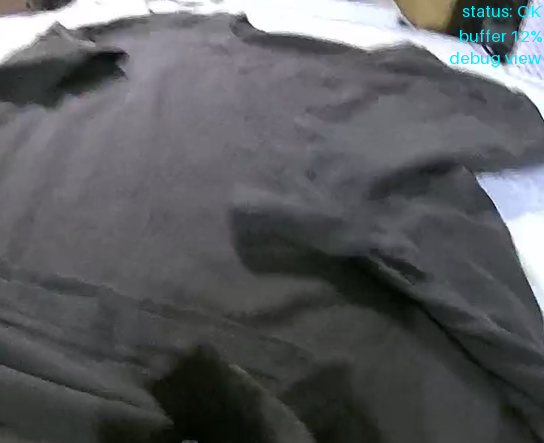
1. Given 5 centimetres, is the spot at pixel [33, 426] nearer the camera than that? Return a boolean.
False
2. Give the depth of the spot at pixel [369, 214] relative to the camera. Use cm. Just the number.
20.1
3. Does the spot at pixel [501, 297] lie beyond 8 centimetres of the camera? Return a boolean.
True
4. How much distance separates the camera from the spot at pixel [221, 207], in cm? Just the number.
21.9
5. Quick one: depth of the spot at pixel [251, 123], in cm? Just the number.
28.4
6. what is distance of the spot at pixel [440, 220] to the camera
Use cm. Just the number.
19.7
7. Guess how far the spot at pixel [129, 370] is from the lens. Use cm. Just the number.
14.9
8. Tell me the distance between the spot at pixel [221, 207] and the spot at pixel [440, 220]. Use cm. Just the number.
10.0
